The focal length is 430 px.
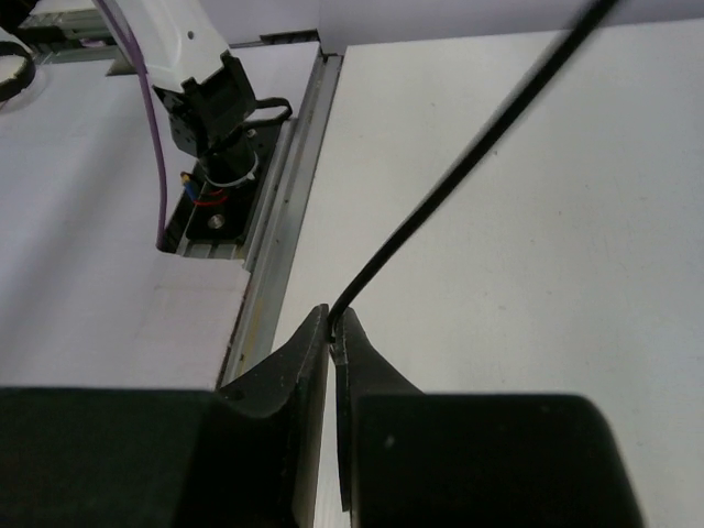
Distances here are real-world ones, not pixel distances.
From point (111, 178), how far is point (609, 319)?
0.600 meters

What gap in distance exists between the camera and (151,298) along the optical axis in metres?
0.444

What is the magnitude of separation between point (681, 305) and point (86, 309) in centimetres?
56.4

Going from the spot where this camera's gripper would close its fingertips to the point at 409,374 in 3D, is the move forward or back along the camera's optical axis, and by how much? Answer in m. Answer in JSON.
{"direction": "forward", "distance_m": 0.209}

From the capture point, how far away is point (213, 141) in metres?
0.424

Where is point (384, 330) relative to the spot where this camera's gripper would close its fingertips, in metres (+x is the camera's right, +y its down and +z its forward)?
(0.035, 0.037, 0.234)

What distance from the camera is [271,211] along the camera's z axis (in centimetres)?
49.2

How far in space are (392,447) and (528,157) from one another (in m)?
0.502

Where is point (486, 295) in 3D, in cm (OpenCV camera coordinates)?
(12.1, 2.2, 38.8)

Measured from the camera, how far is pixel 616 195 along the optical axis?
428mm

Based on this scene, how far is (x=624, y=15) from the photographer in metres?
0.599

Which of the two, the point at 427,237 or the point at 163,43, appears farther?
the point at 427,237

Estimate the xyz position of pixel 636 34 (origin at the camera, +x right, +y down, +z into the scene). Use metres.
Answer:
(0.381, -0.317, 0.572)

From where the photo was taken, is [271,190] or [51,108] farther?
[51,108]

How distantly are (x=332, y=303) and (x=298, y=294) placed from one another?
0.119 feet

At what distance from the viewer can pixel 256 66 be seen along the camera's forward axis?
2.189 ft

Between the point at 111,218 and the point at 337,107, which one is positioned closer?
the point at 111,218

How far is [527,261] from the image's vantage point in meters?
0.402

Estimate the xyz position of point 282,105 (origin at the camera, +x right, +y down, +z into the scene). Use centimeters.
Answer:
(-9.1, -21.4, 55.4)

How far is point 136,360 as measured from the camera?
40.5cm

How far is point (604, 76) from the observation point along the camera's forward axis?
0.533 m

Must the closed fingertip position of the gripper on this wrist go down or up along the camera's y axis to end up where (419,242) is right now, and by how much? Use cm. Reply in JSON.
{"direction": "up", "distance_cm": 4.5}

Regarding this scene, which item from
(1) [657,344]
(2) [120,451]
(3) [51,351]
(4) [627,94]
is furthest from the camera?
(4) [627,94]

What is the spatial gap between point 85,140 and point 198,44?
1.208 ft

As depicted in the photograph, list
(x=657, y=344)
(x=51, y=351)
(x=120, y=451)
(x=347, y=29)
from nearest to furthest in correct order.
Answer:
(x=120, y=451) → (x=657, y=344) → (x=51, y=351) → (x=347, y=29)

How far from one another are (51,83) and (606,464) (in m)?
0.968

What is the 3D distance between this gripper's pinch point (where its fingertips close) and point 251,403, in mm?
113
